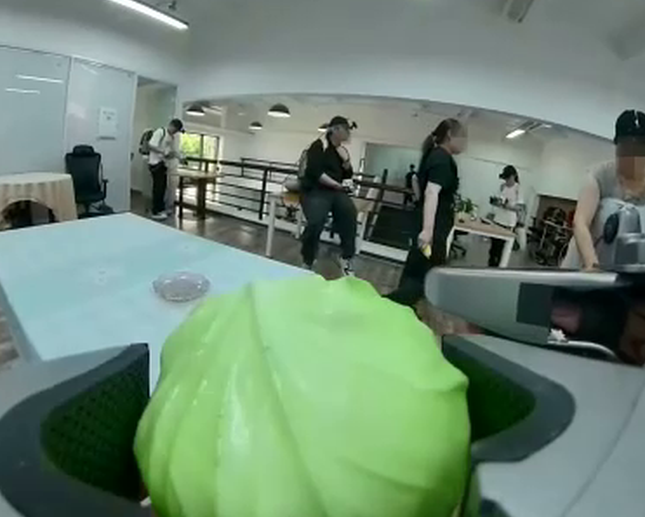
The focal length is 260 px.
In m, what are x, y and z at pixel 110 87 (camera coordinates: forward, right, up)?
(2.450, -2.908, 2.297)

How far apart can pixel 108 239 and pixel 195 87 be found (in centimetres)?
408.1

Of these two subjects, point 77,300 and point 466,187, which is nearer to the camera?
point 77,300

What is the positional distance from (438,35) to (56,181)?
179.75 inches

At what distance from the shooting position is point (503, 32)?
2.087m

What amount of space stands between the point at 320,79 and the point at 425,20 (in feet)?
5.026

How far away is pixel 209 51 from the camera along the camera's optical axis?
3.254 metres

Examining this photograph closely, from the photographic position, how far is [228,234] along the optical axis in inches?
134.87

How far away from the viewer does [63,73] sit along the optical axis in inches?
70.34

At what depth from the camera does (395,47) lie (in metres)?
2.581

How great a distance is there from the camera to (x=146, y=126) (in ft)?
12.304

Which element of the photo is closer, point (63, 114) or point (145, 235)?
point (145, 235)

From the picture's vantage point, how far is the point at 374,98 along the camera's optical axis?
2.942m

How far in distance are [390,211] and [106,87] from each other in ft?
15.280

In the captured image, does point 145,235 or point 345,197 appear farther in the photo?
point 345,197

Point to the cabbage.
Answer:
(310, 436)

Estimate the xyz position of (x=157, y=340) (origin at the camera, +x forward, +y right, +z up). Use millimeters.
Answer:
(493, -346, -185)

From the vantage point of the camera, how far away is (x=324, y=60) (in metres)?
2.890
